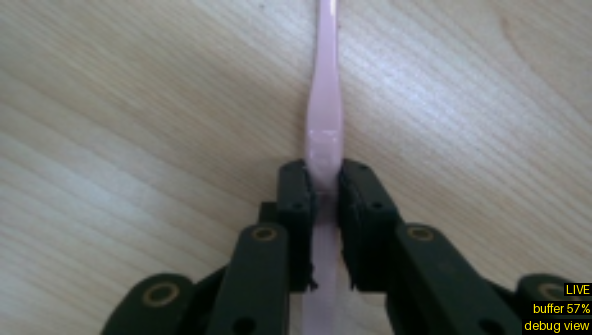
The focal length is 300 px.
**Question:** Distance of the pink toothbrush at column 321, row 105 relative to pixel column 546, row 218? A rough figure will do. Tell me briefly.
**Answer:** Approximately 10 cm.

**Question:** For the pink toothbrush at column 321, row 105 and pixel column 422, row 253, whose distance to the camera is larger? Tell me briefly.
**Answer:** The pink toothbrush at column 321, row 105.

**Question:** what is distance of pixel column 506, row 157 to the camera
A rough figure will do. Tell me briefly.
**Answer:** It's about 11 cm away.

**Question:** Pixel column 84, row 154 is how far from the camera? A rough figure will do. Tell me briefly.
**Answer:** Maybe 11 cm.

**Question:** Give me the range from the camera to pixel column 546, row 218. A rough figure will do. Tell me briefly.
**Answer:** That's 11 cm.

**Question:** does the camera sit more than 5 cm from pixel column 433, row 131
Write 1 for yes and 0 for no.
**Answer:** 1

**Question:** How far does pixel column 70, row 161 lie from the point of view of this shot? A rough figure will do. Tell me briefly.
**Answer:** Somewhere near 11 cm.

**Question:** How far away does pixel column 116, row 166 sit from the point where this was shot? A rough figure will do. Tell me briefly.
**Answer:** Around 11 cm.

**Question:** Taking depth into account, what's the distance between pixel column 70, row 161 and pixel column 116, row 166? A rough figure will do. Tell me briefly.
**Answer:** Somewhere around 2 cm.

